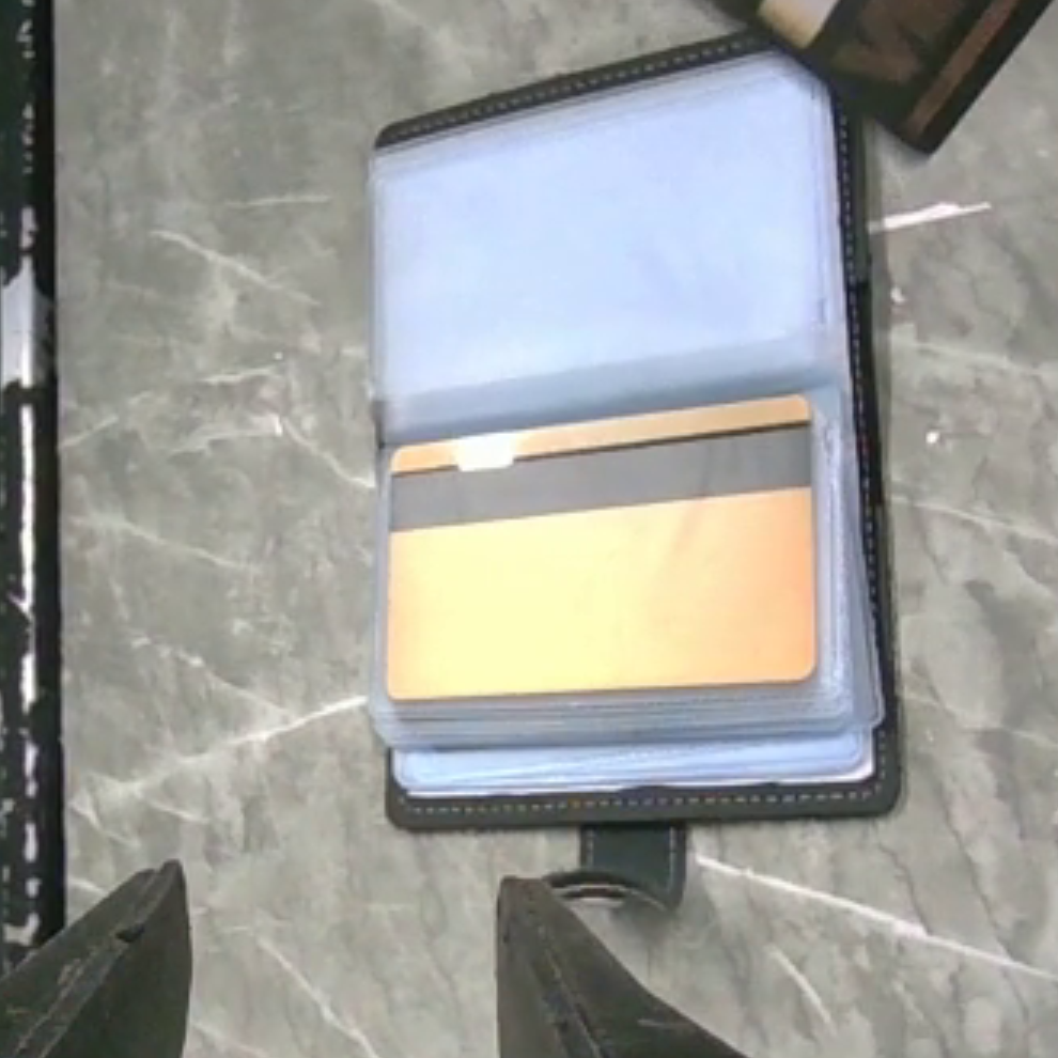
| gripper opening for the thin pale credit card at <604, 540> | 5.4 cm |
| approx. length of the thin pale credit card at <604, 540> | 8.4 cm |
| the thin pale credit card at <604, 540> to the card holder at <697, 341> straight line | 4.2 cm |
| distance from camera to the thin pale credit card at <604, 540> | 27.0 cm |
